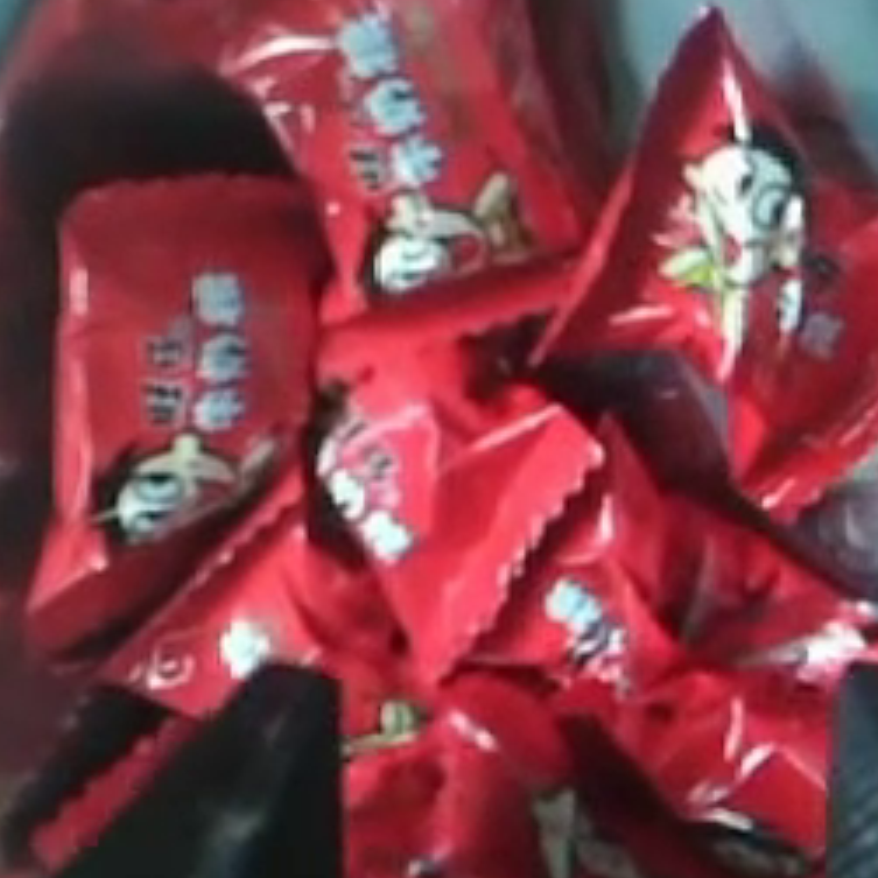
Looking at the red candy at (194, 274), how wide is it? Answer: It measures about 20 millimeters.
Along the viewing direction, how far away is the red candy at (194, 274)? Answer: Roughly 143 millimeters.
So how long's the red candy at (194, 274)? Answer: 36 millimeters or so.
